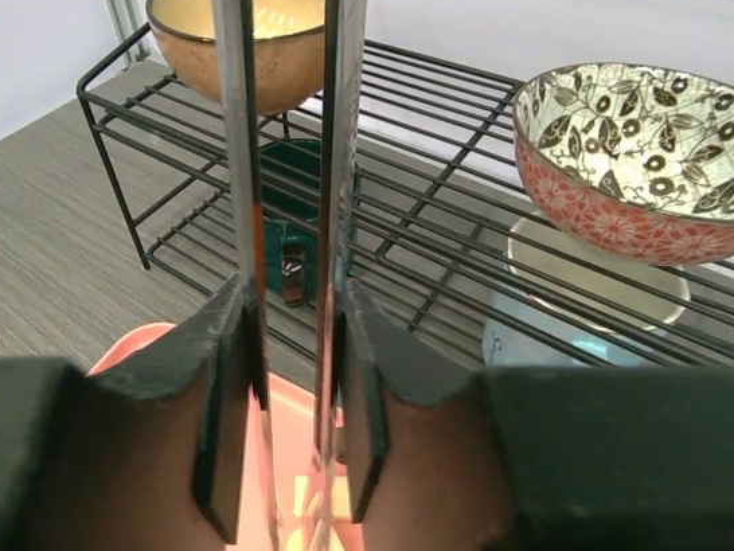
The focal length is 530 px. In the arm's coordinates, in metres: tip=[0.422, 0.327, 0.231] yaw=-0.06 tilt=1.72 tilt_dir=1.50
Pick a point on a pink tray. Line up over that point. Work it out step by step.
Pink tray: pixel (293, 402)
Spot straight below the gripper: (319, 541)
Gap right in the image ≈ -0.015 m
Gap up in the image ≈ 0.080 m
Image right, in the arm's axes = (cos(yaw), sin(yaw)) = (cos(-0.06), sin(-0.06)) = (0.998, -0.060)
Image up, in the arm's axes = (-sin(yaw), cos(yaw)) = (0.060, 0.998)
Move = gap right · image right + gap up · image up = -0.015 · (0.998, -0.060) + 0.080 · (0.060, 0.998) = (-0.010, 0.081) m
New position = tip + move = (0.422, 0.327) + (-0.010, 0.081) = (0.412, 0.408) m
Distance to move = √((-0.010)² + 0.081²) = 0.082 m
Lined up to begin with (within 0.02 m)? 0.082 ≥ 0.02, so no
